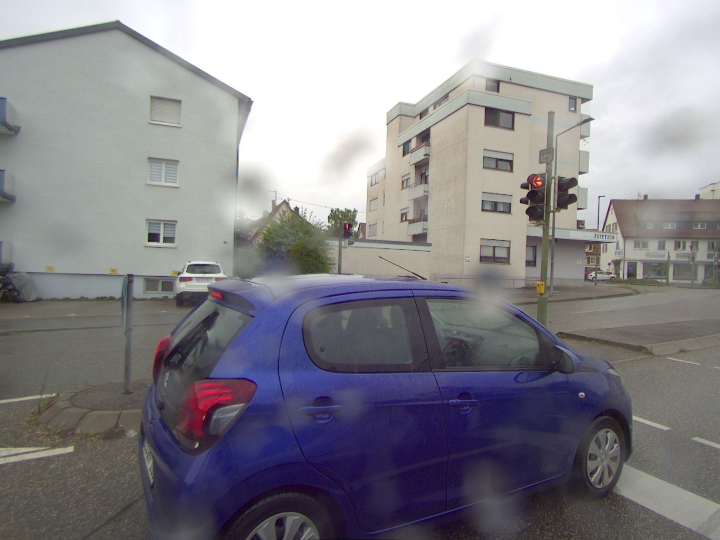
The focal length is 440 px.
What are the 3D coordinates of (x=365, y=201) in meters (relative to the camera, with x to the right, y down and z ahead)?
(0.62, -7.73, 52.09)

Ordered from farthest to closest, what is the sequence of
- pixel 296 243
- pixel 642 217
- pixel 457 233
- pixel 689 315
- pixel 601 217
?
pixel 601 217, pixel 642 217, pixel 457 233, pixel 296 243, pixel 689 315

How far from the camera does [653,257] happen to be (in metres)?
67.4

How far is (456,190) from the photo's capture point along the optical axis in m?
30.1

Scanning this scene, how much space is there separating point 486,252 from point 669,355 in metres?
22.7

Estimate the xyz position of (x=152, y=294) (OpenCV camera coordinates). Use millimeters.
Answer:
(-9230, 1064, 19595)

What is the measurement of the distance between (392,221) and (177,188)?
22.8 meters

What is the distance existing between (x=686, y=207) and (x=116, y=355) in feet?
265

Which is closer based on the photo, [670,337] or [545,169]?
[545,169]

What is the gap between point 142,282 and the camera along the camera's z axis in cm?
1955

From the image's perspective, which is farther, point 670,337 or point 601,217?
point 601,217

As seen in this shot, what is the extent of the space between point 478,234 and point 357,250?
12813 mm

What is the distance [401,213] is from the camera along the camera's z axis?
38.7 m

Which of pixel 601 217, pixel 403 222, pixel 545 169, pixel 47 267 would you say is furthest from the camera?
pixel 601 217

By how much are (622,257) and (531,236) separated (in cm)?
4464

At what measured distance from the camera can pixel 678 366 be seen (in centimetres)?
698

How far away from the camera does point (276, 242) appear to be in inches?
705

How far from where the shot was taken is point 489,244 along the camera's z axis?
30.2 meters

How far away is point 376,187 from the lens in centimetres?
4893

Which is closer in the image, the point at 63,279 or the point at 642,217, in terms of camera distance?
the point at 63,279

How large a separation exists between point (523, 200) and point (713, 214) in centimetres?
7766

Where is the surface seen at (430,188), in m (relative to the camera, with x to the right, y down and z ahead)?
(5.30, -5.86, 33.44)

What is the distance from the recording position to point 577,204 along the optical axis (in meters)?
35.7
